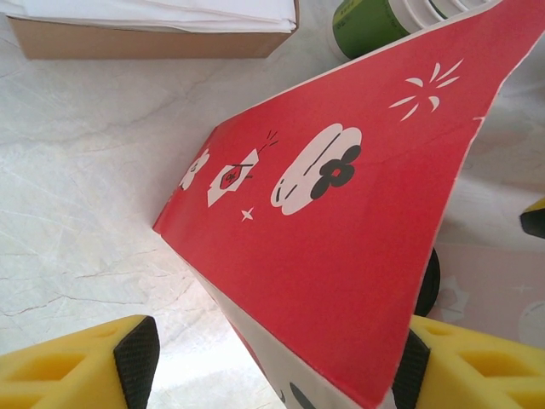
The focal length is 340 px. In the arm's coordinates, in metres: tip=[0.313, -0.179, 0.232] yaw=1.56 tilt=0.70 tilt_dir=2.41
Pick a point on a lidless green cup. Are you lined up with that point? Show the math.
Lidless green cup: at (366, 25)
Where the gripper would land if lowered vertically: (145, 260)
Gap right in the picture ≈ 0.186 m
Gap up in the picture ≈ 0.217 m
Picture right, in the arm's axes = (cos(yaw), sin(yaw)) = (cos(1.56), sin(1.56)) = (0.011, 1.000)
Picture up, in the arm's axes = (-sin(yaw), cos(yaw)) = (-1.000, 0.011)
Move = gap right × picture right + gap up × picture up = 0.186 × (0.011, 1.000) + 0.217 × (-1.000, 0.011) = (-0.215, 0.188) m
Target = tip + move = (0.313, -0.179) + (-0.215, 0.188) = (0.098, 0.009) m
Length of the move = √((-0.215)² + 0.188²) = 0.286 m
Lined up (within 0.02 m)? 0.286 ≥ 0.02, so no
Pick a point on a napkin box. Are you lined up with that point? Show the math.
Napkin box: at (44, 40)
Where the gripper would land if lowered vertically: (145, 260)
Gap right in the picture ≈ -0.072 m
Gap up in the picture ≈ 0.152 m
Picture right, in the arm's axes = (cos(yaw), sin(yaw)) = (cos(1.56), sin(1.56)) = (0.011, 1.000)
Picture up, in the arm's axes = (-sin(yaw), cos(yaw)) = (-1.000, 0.011)
Move = gap right × picture right + gap up × picture up = -0.072 × (0.011, 1.000) + 0.152 × (-1.000, 0.011) = (-0.153, -0.070) m
Target = tip + move = (0.313, -0.179) + (-0.153, -0.070) = (0.160, -0.249) m
Length of the move = √((-0.153)² + (-0.070)²) = 0.168 m
Lined up (within 0.02 m)? 0.168 ≥ 0.02, so no
